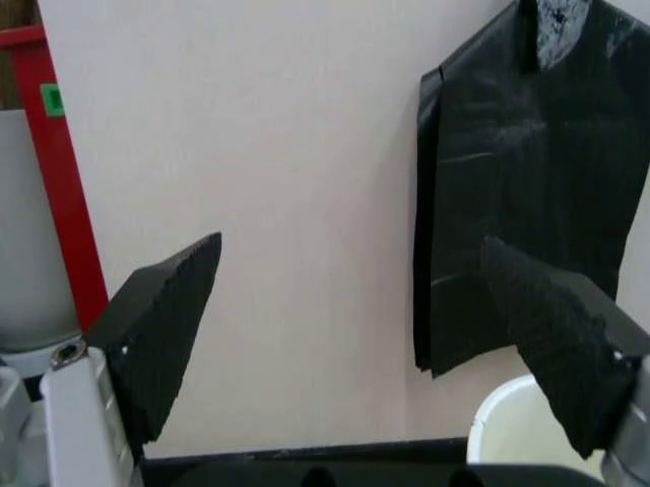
### Say whether the spot at 597,75 sits closer to the lens than the spot at 384,431 does.
A. No
B. Yes
B

### Say whether the spot at 235,456 sits closer to the lens than the spot at 261,235 does.
A. No
B. Yes
A

### Say whether the spot at 363,396 sits closer to the lens than the spot at 576,107 does.
A. Yes
B. No
B

### Along the viewing direction, how far away is the spot at 91,136?
A. 42.5 centimetres
B. 60.2 centimetres
A

### I need the actual distance from the spot at 363,396 to the spot at 261,235, not the on-screen one.
A. 5.6 centimetres
B. 26.4 centimetres
C. 15.7 centimetres
D. 9.3 centimetres
B

